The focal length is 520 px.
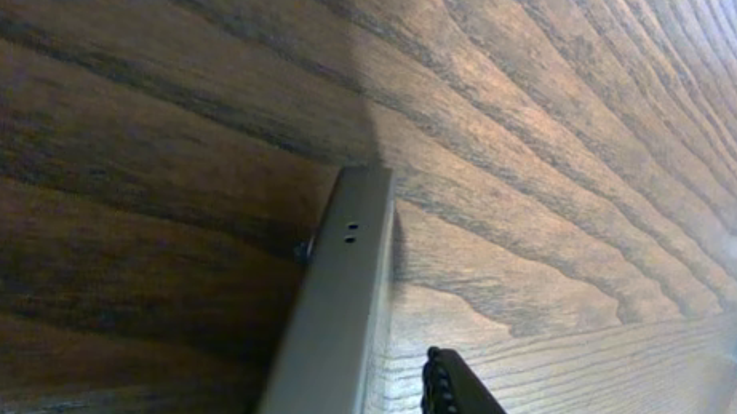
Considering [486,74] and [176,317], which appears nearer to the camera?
[176,317]

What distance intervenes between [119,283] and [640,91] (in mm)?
148

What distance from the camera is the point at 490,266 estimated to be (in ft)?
0.421

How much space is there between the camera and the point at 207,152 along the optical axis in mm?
70

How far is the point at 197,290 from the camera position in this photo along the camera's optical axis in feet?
0.251

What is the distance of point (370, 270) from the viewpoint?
0.069m

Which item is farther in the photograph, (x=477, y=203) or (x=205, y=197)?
(x=477, y=203)

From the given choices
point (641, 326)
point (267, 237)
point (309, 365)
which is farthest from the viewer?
point (641, 326)

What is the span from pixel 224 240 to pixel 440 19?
0.171 ft

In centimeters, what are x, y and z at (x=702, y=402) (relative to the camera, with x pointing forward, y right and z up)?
(42.4, 27.5, -16.1)

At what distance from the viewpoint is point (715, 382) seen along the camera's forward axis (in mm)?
435

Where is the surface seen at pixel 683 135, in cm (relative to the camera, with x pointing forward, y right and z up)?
(18.8, 11.6, 2.7)

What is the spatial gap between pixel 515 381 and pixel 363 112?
0.113 meters

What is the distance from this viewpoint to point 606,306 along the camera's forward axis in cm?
19.4

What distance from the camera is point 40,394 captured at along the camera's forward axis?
0.067m

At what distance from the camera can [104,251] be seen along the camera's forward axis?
2.59 inches

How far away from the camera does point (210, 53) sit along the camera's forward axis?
0.066 metres

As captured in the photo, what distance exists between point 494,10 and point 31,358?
0.093 meters

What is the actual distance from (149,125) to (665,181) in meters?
0.189

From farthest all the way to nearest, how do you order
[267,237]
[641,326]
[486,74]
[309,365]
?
[641,326] > [486,74] > [267,237] > [309,365]

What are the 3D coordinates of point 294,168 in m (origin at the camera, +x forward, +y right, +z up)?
(0.081, -0.011, 0.006)

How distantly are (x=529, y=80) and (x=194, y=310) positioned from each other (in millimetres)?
83

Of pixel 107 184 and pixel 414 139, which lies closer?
pixel 107 184
